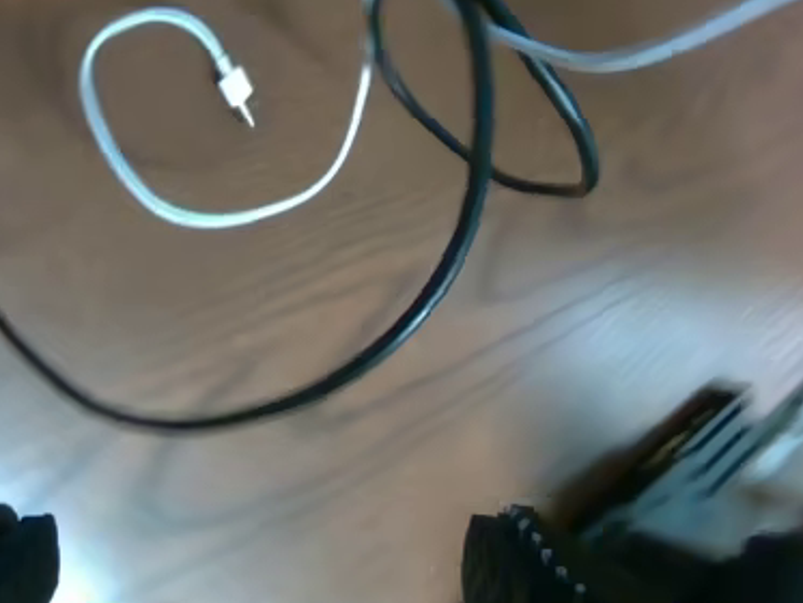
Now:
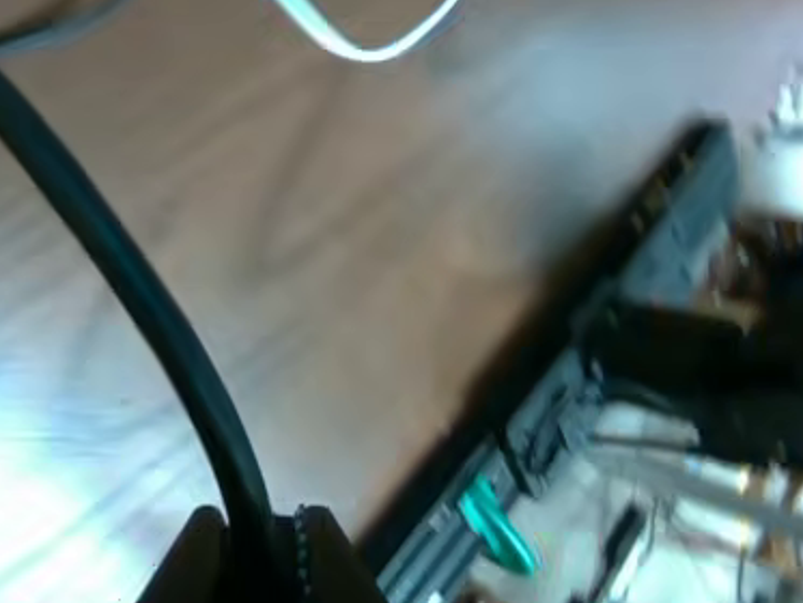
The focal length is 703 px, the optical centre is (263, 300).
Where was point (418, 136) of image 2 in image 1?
[457, 346]
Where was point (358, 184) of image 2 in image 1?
[401, 373]
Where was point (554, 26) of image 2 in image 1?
[586, 282]
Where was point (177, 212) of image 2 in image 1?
[255, 362]
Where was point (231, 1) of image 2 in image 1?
[326, 219]
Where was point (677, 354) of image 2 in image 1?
[674, 586]
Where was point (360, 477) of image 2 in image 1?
out of view
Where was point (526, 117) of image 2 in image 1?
[554, 350]
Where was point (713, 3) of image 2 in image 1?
[739, 288]
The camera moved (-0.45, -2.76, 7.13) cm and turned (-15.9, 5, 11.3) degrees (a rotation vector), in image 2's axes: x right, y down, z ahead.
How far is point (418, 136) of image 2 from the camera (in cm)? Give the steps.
Same point in image 1: (457, 346)
Lens distortion: small
With the camera's turn undone = (457, 346) rotated by (15.9, -5, -11.3) degrees = (383, 117)
Disparity in x = 383 - 418 = -35 px
Pixels from centre = 383 - 263 = 120 px
Depth = (focal length × move right - pixels from centre × move ahead) / disparity = (703 × (-0.45) - 120 × 7.13) / (-35) = (-316.35 - 855.6) / (-35) = -1171.95 / (-35) = 33.5 cm
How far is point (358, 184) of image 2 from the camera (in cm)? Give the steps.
Same point in image 1: (401, 373)
Lens distortion: small
With the camera's turn undone = (401, 373) rotated by (15.9, -5, -11.3) degrees = (332, 155)
Disparity in y = 155 - 184 = -29 px
Pixels from centre = 155 - 300 = -145 px
Depth = (focal length × move down - pixels from centre × move ahead) / disparity = (703 × (-2.76) - (-145) × 7.13) / (-29) = (-1940.28 - (-1033.85)) / (-29) = -906.43 / (-29) = 31.3 cm
